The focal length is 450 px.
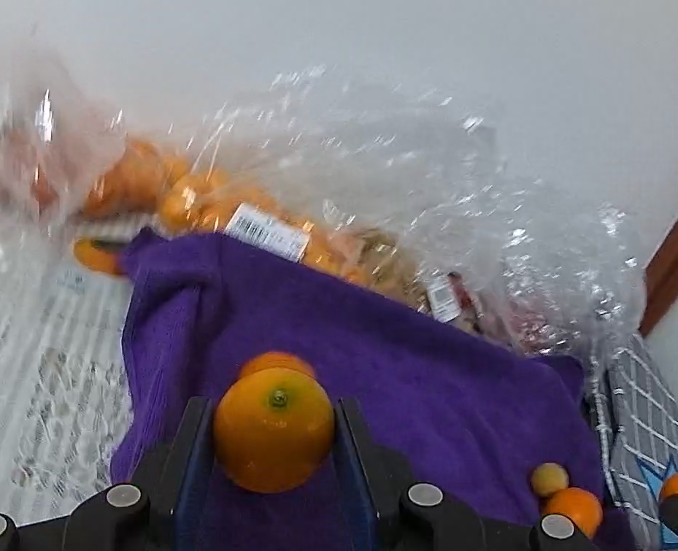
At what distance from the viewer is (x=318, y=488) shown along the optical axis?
19.9cm

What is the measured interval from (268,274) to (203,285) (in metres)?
0.063

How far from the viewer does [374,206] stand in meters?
0.384

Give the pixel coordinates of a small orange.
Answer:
(571,508)

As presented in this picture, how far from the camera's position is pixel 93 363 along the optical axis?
0.191 m

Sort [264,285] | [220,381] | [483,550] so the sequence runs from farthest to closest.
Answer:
[264,285], [220,381], [483,550]

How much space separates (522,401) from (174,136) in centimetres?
36.0

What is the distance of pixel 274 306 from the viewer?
0.282 m

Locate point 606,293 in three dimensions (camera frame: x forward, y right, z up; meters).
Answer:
(0.378, 0.261, -0.014)

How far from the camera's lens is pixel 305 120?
34.9 cm

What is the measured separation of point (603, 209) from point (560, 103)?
0.600ft

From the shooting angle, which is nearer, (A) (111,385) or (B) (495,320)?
(A) (111,385)

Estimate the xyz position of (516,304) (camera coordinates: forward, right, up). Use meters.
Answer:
(0.414, 0.174, -0.027)

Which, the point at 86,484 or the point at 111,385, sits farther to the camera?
the point at 111,385

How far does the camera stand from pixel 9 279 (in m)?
0.195

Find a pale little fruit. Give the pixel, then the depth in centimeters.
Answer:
(548,478), 26.7 centimeters

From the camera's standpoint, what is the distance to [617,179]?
1.715ft

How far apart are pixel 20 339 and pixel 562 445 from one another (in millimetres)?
392

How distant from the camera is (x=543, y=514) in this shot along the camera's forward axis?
24.6 centimetres
